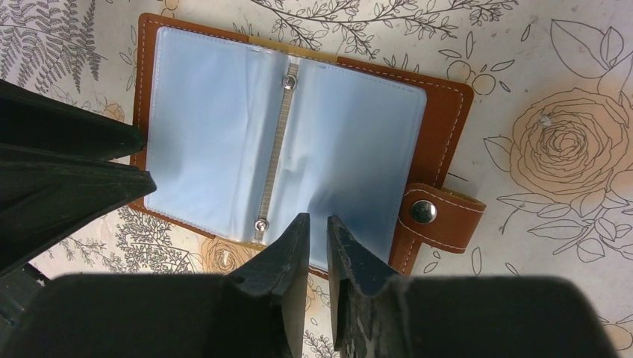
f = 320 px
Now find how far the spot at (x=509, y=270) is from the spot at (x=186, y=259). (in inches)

6.9in.

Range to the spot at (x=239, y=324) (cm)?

4.2cm.

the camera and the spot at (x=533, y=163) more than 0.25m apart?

No.

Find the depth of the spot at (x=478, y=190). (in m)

0.132m.

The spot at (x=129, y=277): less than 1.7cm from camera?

No.

